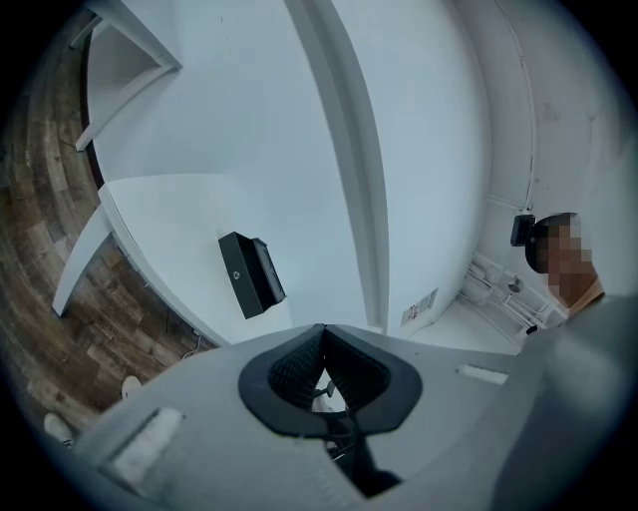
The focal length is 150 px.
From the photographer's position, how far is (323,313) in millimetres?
1102

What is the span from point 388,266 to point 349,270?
25.4 centimetres

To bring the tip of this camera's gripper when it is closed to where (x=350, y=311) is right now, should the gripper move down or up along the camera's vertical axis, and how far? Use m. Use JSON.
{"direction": "down", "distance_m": 0.433}

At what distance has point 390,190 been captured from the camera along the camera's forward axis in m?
0.658

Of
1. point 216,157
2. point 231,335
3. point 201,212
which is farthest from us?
point 216,157

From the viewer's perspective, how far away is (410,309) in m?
1.268

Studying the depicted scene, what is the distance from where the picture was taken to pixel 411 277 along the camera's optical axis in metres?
1.013

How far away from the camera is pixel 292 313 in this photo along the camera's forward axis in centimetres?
100.4

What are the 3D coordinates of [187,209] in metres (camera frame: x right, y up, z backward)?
(-0.301, 0.103, -0.270)

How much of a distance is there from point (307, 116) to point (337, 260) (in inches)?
31.16

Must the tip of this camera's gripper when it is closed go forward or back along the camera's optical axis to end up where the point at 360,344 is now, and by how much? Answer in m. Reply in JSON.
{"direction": "back", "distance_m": 0.031}

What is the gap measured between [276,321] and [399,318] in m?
1.199

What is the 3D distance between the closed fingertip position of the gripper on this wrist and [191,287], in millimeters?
250

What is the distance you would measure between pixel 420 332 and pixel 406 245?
1.531 m

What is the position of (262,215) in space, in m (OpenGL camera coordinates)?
(-0.276, 0.187, -0.684)

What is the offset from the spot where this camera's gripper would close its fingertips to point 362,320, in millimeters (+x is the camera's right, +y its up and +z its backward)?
(392, -581, -1219)

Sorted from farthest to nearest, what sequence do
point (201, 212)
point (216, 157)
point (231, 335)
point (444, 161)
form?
point (444, 161) → point (216, 157) → point (201, 212) → point (231, 335)

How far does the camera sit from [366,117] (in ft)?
1.702

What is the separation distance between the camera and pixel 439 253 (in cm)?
102.7

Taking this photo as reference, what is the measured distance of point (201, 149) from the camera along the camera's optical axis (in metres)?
0.462

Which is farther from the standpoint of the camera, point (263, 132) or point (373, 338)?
point (263, 132)

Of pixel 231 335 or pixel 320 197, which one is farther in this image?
pixel 320 197

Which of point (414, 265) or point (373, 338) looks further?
point (414, 265)

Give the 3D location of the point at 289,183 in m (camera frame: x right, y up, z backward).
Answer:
(-0.143, 0.332, -0.659)

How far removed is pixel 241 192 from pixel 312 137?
0.411 metres

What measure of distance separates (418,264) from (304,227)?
0.847m

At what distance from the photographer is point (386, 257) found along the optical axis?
2.848 ft
